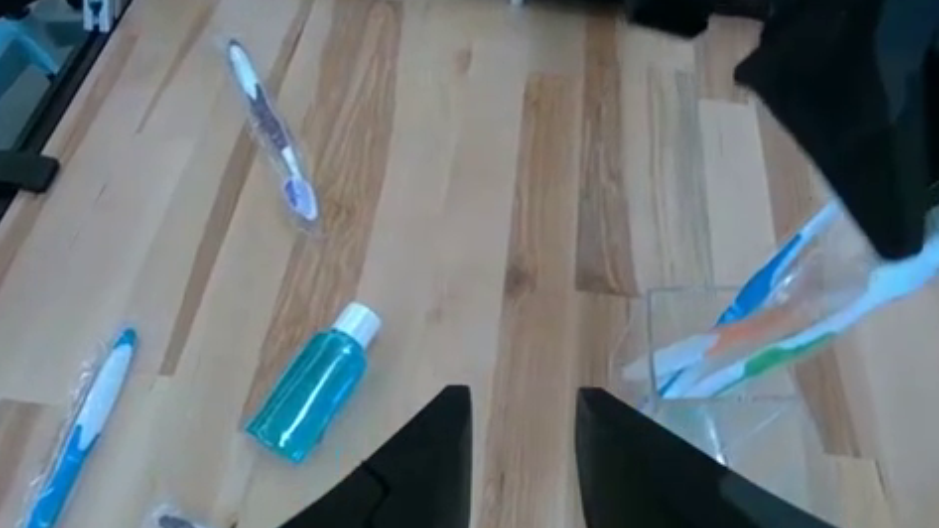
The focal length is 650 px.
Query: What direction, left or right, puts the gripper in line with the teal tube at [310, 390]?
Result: left
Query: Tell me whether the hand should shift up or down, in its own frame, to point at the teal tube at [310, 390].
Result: down
